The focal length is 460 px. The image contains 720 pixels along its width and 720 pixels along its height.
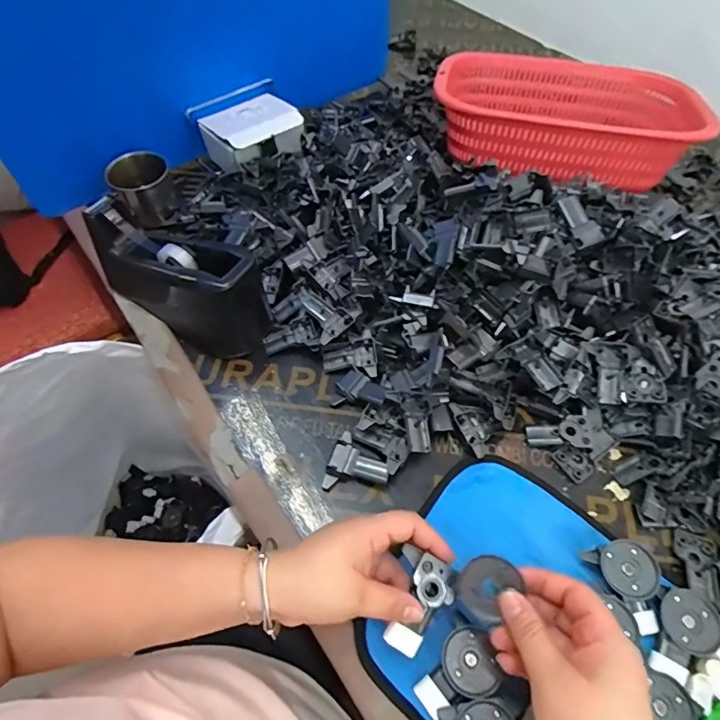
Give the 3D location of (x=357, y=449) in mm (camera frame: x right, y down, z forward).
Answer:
(-2, 86, 436)

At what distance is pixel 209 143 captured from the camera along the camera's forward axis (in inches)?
26.38

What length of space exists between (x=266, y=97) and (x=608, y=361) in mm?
605

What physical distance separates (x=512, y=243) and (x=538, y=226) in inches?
2.07

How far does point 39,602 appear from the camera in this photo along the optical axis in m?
0.290

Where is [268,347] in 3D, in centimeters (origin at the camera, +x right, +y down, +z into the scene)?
(-10.1, -1.4, 50.5)

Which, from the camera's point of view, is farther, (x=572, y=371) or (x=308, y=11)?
(x=308, y=11)

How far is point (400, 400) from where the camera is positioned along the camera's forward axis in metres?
0.438

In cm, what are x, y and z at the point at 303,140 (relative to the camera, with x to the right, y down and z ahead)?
(-7.6, -29.7, 61.8)

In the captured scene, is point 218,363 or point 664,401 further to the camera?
point 218,363

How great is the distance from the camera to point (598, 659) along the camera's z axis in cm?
25.1

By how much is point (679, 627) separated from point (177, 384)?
482 mm

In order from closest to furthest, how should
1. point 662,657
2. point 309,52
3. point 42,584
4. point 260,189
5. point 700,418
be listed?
point 42,584
point 662,657
point 700,418
point 260,189
point 309,52

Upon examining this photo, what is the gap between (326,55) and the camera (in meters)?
0.745

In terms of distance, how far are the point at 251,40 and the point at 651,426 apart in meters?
0.667

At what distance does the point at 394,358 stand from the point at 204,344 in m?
0.231

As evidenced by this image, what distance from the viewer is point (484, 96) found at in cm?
73.0

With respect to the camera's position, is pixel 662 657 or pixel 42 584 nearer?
pixel 42 584

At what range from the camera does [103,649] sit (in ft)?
0.988

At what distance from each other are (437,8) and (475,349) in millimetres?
862

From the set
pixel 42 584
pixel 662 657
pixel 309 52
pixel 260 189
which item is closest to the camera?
pixel 42 584

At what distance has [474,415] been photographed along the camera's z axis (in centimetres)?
45.4

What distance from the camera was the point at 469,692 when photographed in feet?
1.060
